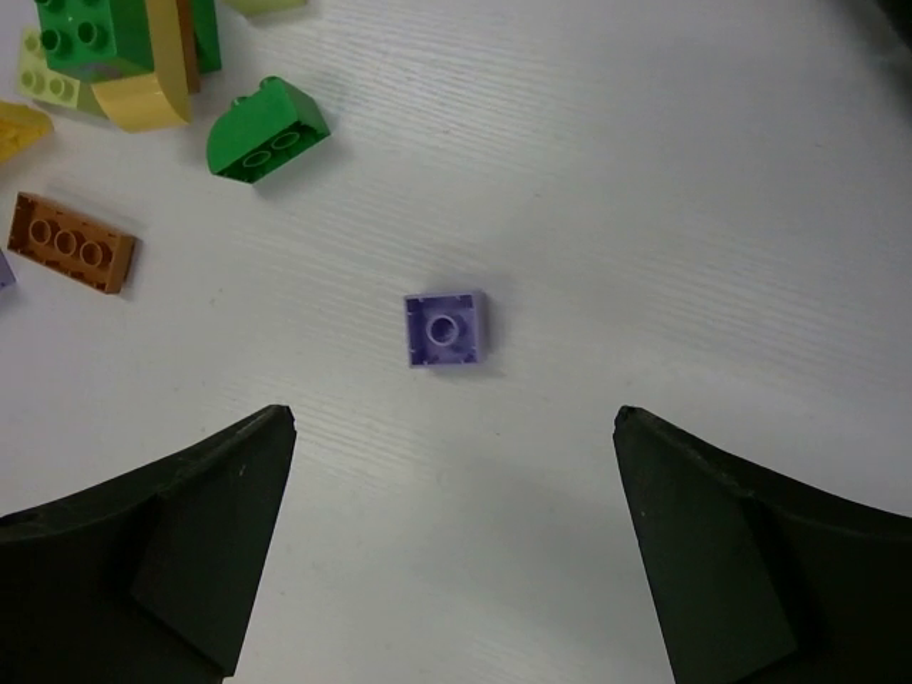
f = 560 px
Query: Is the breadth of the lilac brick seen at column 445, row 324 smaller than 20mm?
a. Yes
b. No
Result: b
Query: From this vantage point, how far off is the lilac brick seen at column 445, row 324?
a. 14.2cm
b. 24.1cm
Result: b
